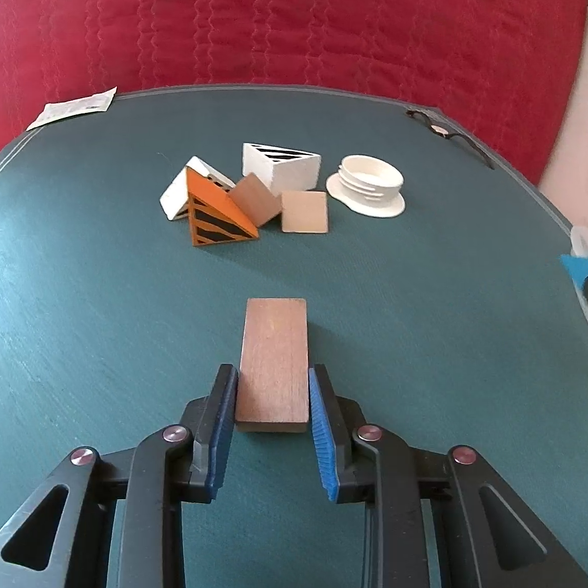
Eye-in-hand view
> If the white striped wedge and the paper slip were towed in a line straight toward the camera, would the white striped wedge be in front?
Yes
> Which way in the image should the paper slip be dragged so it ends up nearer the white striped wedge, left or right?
Right
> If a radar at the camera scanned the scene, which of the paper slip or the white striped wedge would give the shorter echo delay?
The white striped wedge
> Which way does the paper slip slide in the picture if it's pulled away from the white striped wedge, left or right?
Left
